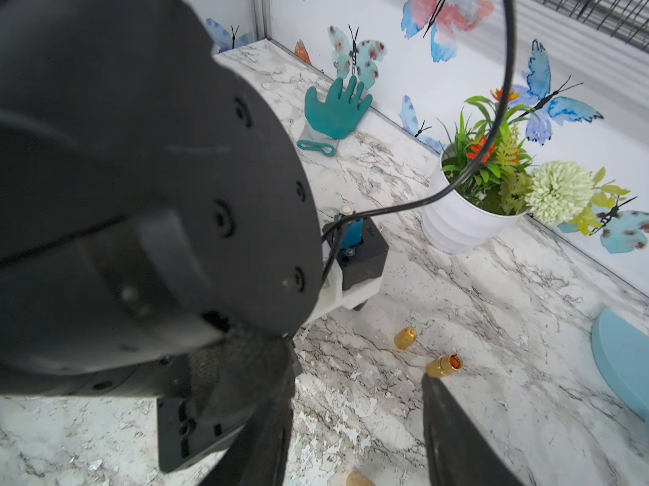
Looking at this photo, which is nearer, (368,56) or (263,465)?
(263,465)

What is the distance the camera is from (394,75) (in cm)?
53.5

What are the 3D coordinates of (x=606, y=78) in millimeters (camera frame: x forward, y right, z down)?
(327, 378, -206)

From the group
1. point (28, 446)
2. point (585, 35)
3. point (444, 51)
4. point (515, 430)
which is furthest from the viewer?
point (444, 51)

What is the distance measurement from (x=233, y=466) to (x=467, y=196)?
0.37 metres

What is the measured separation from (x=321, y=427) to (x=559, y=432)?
277 millimetres

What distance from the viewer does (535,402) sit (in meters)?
0.31

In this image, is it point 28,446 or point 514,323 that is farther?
point 514,323

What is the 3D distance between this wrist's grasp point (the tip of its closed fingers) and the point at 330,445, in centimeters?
22.7

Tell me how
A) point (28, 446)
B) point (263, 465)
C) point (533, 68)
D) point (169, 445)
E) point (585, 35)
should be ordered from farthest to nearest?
point (533, 68)
point (585, 35)
point (28, 446)
point (169, 445)
point (263, 465)

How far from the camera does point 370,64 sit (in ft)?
1.83

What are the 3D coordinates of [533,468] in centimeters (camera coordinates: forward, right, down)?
(27.4, 22.6, 22.7)

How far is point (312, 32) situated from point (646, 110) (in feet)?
1.99

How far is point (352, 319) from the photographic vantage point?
1.115ft

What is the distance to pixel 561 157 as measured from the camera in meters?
0.41

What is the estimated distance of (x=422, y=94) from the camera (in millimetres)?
517

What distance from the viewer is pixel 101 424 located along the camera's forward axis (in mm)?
274

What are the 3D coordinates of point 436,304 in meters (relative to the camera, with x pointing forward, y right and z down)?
(0.360, 0.155, 0.078)

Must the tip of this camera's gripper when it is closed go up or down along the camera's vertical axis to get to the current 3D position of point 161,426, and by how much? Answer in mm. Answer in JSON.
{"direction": "down", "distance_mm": 34}

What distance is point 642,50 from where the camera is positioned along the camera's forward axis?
29.3cm

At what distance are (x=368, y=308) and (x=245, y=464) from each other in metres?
0.30

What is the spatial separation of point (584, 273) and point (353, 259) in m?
0.49

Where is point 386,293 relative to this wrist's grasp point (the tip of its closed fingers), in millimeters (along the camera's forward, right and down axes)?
(267, 75, 13)

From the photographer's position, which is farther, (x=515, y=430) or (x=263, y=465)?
(x=515, y=430)

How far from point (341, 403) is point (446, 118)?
494 millimetres

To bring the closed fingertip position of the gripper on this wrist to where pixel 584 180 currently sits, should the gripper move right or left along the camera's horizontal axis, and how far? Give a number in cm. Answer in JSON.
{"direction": "right", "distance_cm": 25.4}

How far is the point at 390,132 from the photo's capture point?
1.777 feet
